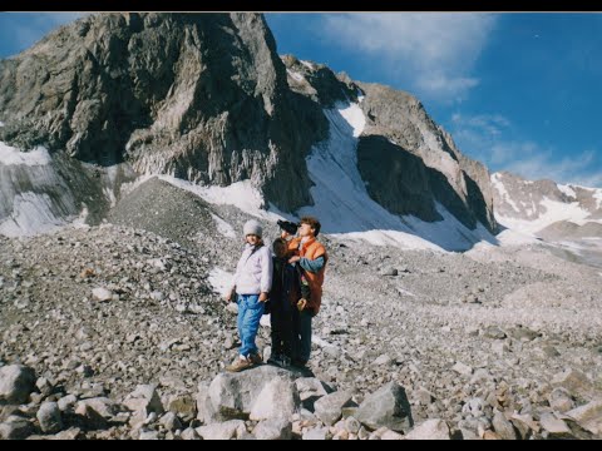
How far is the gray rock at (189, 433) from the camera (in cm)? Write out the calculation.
Opposite edges: (180, 437), (200, 437)
Physical span: about 23.3 cm
Span in pixels = 200 - 180 = 20 px
Focal length: about 470 px
Depth = focal length * physical span / span in pixels = 470 * 23.3 / 20 = 547.5 cm
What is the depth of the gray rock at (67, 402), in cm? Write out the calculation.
Opposite edges: (58, 407), (77, 398)
Physical span: about 27.9 cm
Span in pixels = sqrt((77 - 58)^2 + (407 - 398)^2) = 21 px
Depth = focal length * physical span / span in pixels = 470 * 27.9 / 21 = 624.4 cm
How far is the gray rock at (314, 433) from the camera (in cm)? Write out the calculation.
Opposite edges: (302, 434), (330, 434)
Physical span: about 32.5 cm
Span in pixels = 330 - 302 = 28 px
Depth = focal length * physical span / span in pixels = 470 * 32.5 / 28 = 545.5 cm
